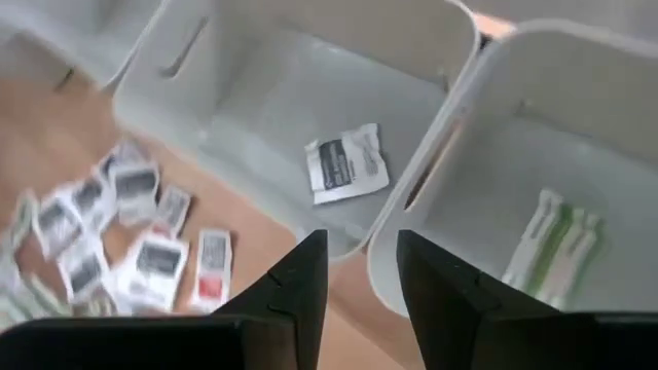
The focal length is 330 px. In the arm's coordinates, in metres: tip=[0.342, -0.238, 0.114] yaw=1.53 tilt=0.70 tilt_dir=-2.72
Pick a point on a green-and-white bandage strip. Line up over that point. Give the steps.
Green-and-white bandage strip: pixel (517, 275)
Where the gripper would land: (391, 249)
Gap right in the image ≈ 0.059 m
Gap up in the image ≈ -0.012 m
Image right, in the arm's axes = (cos(yaw), sin(yaw)) = (cos(1.53), sin(1.53)) = (0.041, 0.999)
Image up, in the arm's axes = (-sin(yaw), cos(yaw)) = (-0.999, 0.041)
Move = gap right * image right + gap up * image up = 0.059 * (0.041, 0.999) + (-0.012) * (-0.999, 0.041) = (0.014, 0.058) m
Goal = tip + move = (0.342, -0.238) + (0.014, 0.058) = (0.356, -0.180) m
Distance to move = sqrt(0.014^2 + 0.058^2) = 0.060 m
Lined up before the move (within 0.02 m)? 0.060 >= 0.02, so no
